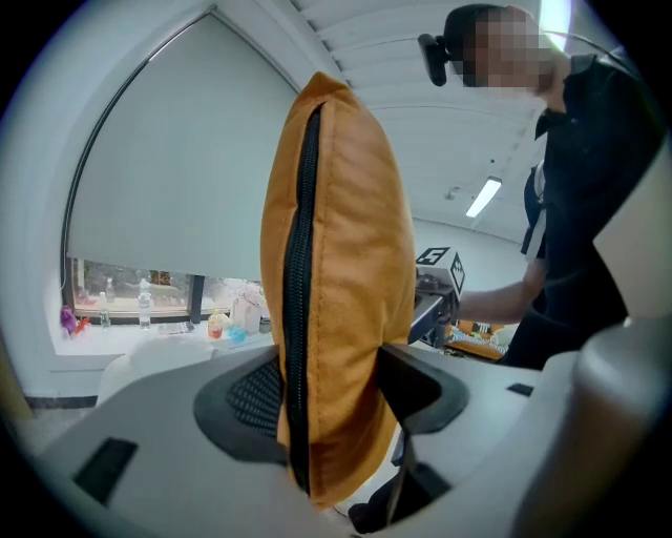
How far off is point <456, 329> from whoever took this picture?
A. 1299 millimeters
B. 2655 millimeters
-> B.
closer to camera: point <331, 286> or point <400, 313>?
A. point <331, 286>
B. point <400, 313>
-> A.
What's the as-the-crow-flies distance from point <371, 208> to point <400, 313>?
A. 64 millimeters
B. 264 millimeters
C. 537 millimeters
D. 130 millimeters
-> A.
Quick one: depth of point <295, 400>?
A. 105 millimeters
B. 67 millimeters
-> B.
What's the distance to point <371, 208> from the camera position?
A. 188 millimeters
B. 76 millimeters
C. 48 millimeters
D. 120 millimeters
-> B.
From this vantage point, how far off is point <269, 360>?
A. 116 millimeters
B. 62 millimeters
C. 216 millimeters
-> B.
